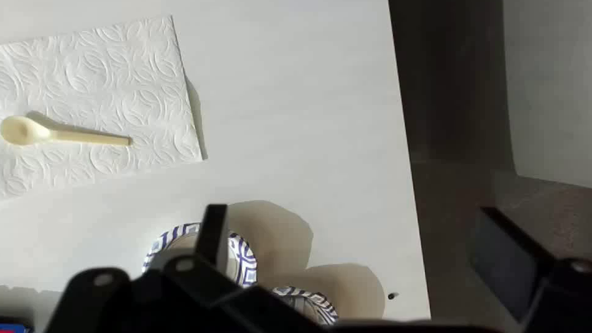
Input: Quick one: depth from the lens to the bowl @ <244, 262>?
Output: 23.3 inches.
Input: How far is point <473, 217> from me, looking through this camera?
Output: 62.2 inches.
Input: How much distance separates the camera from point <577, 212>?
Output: 65.0 inches.
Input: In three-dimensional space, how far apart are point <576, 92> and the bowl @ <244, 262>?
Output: 20.3 inches.
